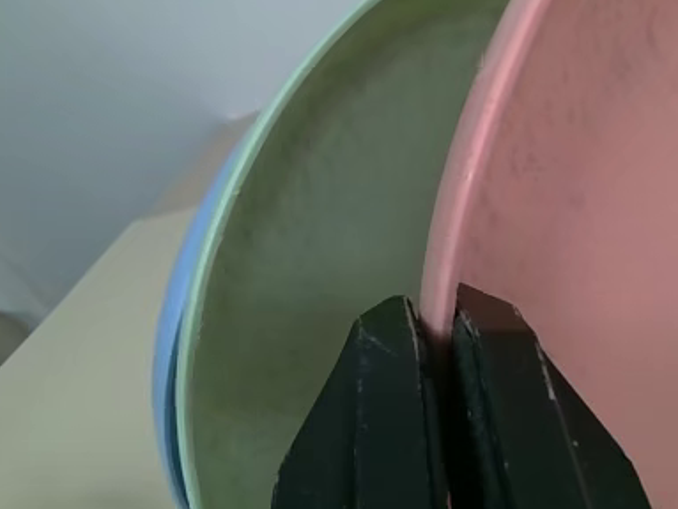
**Question:** Q: distance between pixel column 622, row 458 and pixel column 429, row 64? I need it in centimeters.
**Answer:** 9.8 centimeters

**Question:** How far is pixel column 585, row 142 located from pixel column 392, row 310? I need it in centimeters.
**Answer:** 5.1 centimeters

**Question:** Could you figure out which of pixel column 392, row 310 and pixel column 585, row 142 is farther away?
**Answer:** pixel column 585, row 142

**Question:** Which one's further back, pixel column 413, row 410 or pixel column 429, row 64?
**Answer:** pixel column 429, row 64

**Question:** How much is the distance from pixel column 505, row 412 to pixel column 413, row 410? I need it in centimeters.
**Answer:** 0.9 centimeters

**Question:** How far off is pixel column 535, row 22 from whoever took this picture? I need it in centimeters.
**Answer:** 8.0 centimeters

